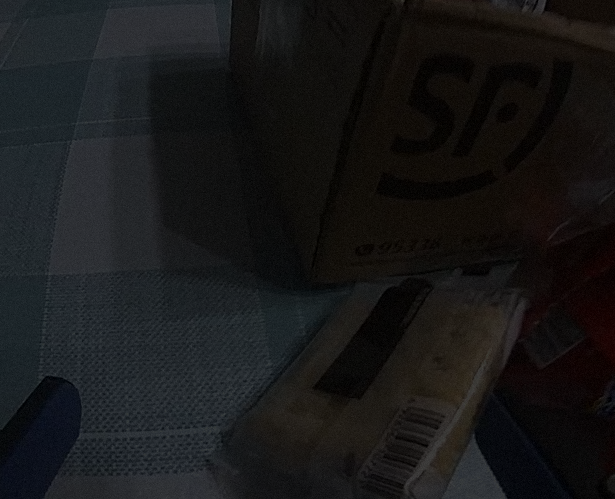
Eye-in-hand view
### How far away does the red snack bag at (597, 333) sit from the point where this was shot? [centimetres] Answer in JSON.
{"value_cm": 11.1}

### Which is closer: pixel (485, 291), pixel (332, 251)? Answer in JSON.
{"value": "pixel (485, 291)"}

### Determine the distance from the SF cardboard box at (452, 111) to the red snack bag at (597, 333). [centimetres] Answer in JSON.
{"value_cm": 7.2}

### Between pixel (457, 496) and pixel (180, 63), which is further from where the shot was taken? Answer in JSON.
{"value": "pixel (180, 63)"}

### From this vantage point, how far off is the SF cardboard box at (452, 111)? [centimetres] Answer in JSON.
{"value_cm": 11.0}

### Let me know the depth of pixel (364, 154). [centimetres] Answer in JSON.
{"value_cm": 11.5}

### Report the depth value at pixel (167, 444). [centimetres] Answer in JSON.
{"value_cm": 12.4}

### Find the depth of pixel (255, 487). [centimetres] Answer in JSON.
{"value_cm": 12.2}

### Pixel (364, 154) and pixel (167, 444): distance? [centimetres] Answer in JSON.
{"value_cm": 9.7}

